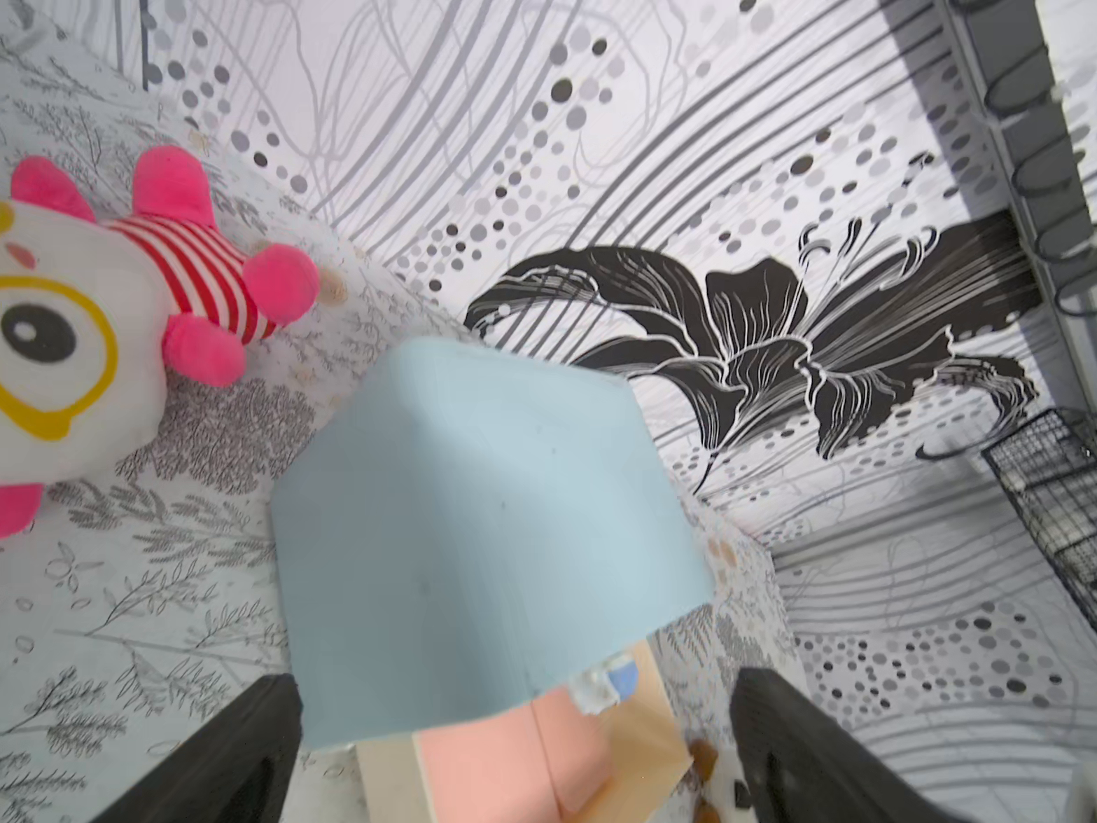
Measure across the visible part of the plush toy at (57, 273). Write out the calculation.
Physical span ≈ 14.3 cm
Edge pixels: (36, 158), (93, 470)
Span in pixels = √((93 − 36)² + (470 − 158)²) = 317 px
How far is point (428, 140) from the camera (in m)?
0.379
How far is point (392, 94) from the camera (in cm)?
35.7
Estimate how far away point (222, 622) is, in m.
0.243
